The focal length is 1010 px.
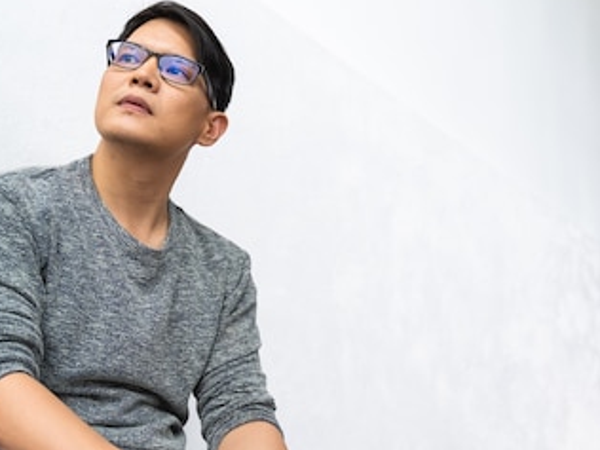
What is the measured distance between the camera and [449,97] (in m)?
2.88

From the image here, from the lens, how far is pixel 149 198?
1247 millimetres

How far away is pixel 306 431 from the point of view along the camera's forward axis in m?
2.02

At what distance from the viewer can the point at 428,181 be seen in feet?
8.65

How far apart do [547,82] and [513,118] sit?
44 centimetres

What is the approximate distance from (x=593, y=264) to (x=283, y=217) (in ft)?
6.23

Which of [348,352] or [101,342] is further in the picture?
[348,352]

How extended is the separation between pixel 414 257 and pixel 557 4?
68.8 inches

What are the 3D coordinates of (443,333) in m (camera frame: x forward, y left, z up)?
(2.62, -0.37, -0.28)

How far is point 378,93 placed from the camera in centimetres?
246

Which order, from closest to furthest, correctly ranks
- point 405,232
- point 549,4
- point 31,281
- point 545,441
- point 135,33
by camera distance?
point 31,281, point 135,33, point 405,232, point 545,441, point 549,4

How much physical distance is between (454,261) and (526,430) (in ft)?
2.13

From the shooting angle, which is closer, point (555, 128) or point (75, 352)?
point (75, 352)

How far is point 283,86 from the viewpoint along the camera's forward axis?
214 cm

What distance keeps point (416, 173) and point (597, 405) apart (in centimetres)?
145

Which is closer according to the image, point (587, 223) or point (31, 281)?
point (31, 281)

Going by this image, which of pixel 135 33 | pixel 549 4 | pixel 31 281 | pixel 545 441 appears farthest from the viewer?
pixel 549 4

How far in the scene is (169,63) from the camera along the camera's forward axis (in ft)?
4.05

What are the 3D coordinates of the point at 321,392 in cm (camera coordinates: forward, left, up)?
(209, -5, -35)

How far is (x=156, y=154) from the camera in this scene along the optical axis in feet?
4.01

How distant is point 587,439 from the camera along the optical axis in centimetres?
344

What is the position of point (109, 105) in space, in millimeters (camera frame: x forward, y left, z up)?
(1211, 226, 141)

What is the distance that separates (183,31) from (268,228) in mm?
802
